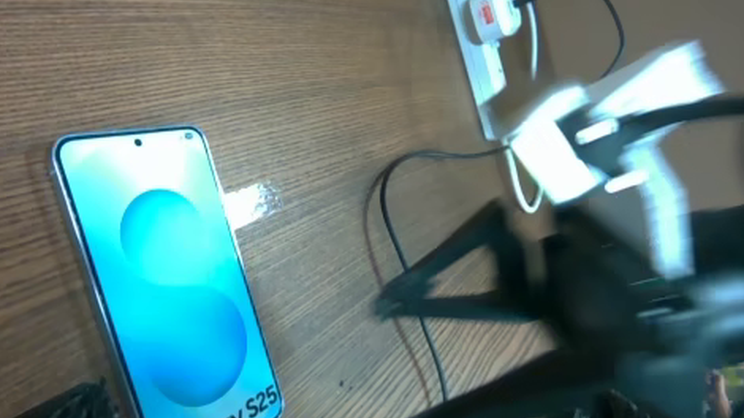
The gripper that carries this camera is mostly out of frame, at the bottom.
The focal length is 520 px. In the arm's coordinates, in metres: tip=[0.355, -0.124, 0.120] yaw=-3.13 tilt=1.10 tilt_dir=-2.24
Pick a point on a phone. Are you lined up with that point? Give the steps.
Phone: pixel (136, 174)
Where the gripper would land if lowered vertically: (51, 399)
Error right in the picture: about 0.014 m
Error up in the picture: about 0.088 m
Picture right, in the arm's axes = (cos(yaw), sin(yaw)) = (cos(-3.13), sin(-3.13)) = (-1.000, -0.012)
Picture up, in the arm's axes = (-sin(yaw), cos(yaw)) = (0.012, -1.000)
Move = error right * picture right + error up * picture up = 0.014 * (-1.000, -0.012) + 0.088 * (0.012, -1.000) = (-0.013, -0.088) m
Target = tip + move = (0.355, -0.124) + (-0.013, -0.088) = (0.342, -0.212) m
Distance to move = sqrt((-0.013)^2 + (-0.088)^2) = 0.089 m
Lined up (within 0.02 m)? 0.089 >= 0.02, so no
